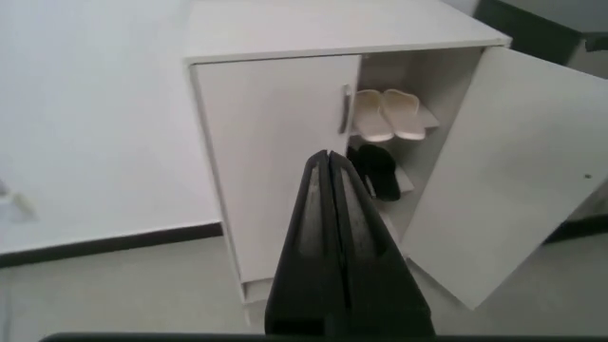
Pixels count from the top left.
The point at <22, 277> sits 104.4 cm from the camera.
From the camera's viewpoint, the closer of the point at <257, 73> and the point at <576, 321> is the point at <257, 73>.
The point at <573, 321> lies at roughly 106.7 cm from the camera.
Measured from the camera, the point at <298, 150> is 58.6 cm away.
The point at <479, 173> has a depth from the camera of 66.8 cm.
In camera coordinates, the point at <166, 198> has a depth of 100.8 cm.
